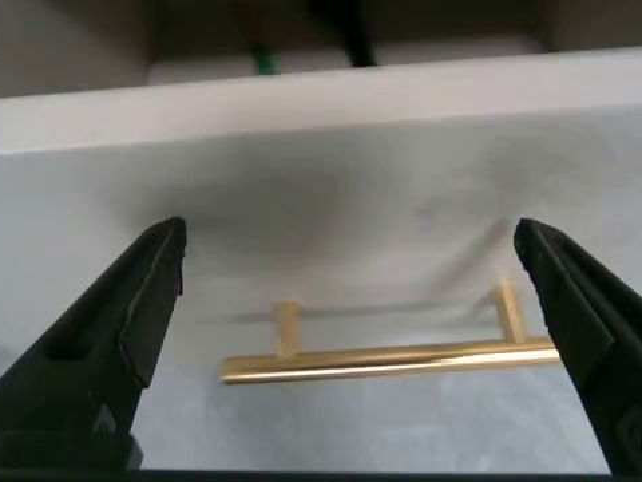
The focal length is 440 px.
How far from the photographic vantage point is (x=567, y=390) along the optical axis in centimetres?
59.4

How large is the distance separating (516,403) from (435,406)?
109mm

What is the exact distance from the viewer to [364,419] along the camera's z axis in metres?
0.602

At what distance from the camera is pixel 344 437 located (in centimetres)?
59.6

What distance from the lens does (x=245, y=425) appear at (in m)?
0.615

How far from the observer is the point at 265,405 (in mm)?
624

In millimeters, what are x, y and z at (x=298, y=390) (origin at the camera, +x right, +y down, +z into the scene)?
(-31, 213, 629)

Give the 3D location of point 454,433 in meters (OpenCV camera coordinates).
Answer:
(0.178, 0.256, 0.584)

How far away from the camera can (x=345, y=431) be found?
1.964 ft

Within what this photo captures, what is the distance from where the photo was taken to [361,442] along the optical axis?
59.1 centimetres

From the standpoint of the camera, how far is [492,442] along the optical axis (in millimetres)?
573

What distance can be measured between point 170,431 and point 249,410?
0.116 meters

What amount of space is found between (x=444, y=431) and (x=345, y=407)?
0.445 ft

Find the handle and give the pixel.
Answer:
[391,360]

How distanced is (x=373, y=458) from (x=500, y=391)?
0.643 ft
